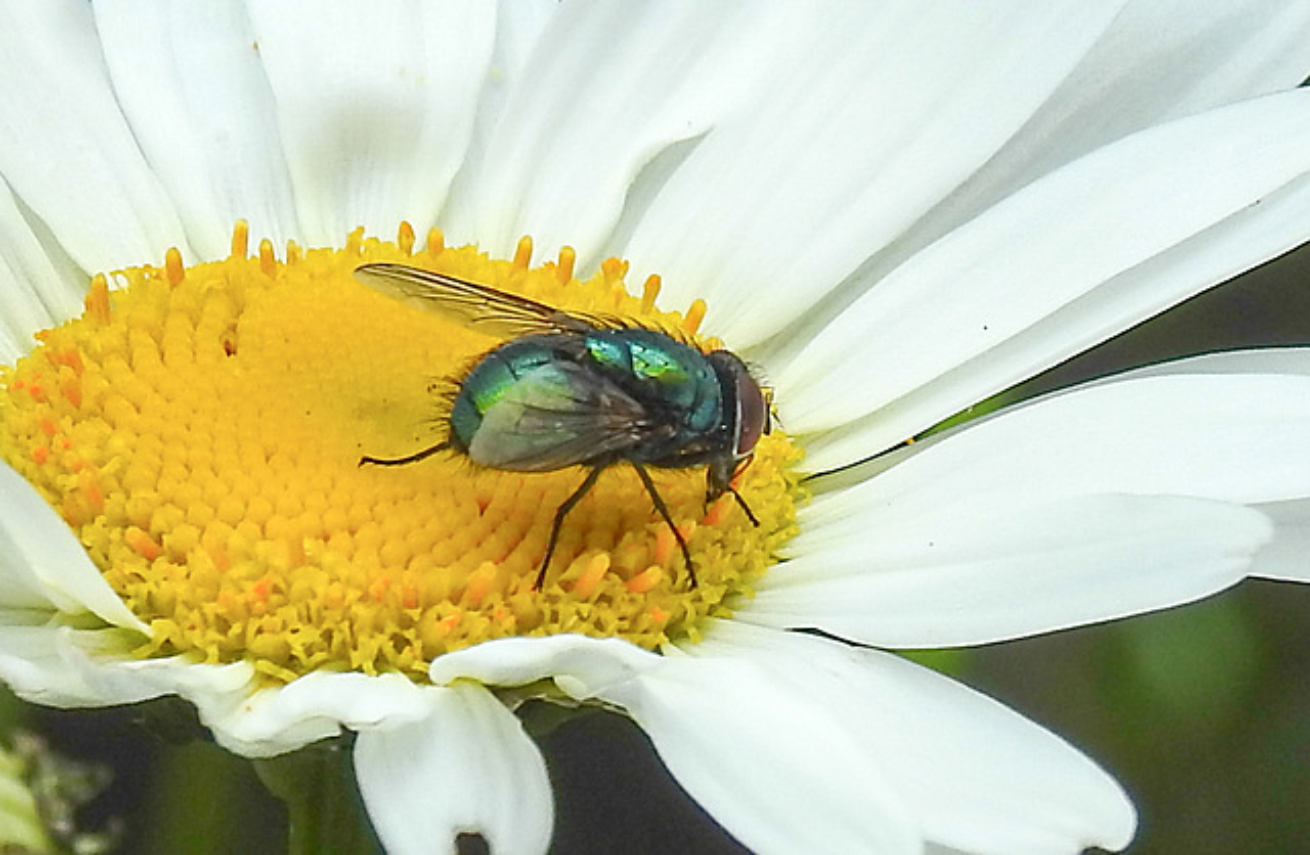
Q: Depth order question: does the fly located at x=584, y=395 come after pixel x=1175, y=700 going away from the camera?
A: Nope.
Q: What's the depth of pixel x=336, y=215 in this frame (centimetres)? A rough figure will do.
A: 10
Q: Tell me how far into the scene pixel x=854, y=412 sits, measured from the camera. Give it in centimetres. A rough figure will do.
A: 10
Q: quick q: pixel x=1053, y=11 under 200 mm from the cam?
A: Yep.
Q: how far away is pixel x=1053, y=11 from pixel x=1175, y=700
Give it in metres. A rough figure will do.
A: 0.03
